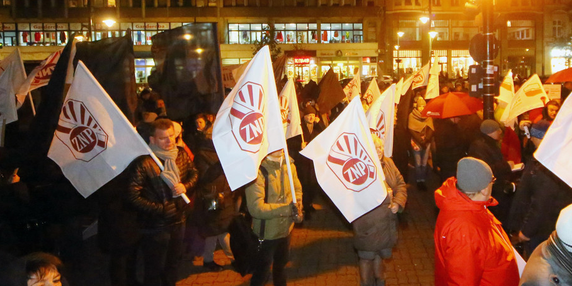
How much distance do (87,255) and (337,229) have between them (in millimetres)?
3670

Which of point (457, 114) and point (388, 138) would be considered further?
point (457, 114)

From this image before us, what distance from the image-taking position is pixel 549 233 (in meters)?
4.70

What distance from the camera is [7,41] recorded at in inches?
2000

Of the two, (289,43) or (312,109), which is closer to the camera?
(312,109)

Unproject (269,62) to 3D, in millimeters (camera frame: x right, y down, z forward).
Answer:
(-143, -692, 4473)

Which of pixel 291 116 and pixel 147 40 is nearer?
pixel 291 116

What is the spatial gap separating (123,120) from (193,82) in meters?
1.79

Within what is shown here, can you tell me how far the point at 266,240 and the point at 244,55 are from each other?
164ft

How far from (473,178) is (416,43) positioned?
180 feet

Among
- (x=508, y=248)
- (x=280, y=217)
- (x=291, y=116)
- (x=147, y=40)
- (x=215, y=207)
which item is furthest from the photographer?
(x=147, y=40)

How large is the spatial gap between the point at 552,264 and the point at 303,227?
5.97 m

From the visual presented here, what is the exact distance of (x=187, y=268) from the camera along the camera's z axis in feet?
21.6

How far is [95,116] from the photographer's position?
4551 mm

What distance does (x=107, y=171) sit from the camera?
4540 mm

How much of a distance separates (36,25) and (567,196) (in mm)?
54633

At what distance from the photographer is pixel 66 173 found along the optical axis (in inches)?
183

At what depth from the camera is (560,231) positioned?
2.48 metres

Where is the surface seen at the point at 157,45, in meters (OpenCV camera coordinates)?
(-1.50, -1.14, 6.11)

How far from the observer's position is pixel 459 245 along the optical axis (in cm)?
313

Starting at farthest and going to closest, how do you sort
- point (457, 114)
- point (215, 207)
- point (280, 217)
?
1. point (457, 114)
2. point (215, 207)
3. point (280, 217)

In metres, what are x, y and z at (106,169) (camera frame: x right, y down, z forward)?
(-1.56, 0.23, 4.54)

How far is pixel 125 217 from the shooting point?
5.55 meters
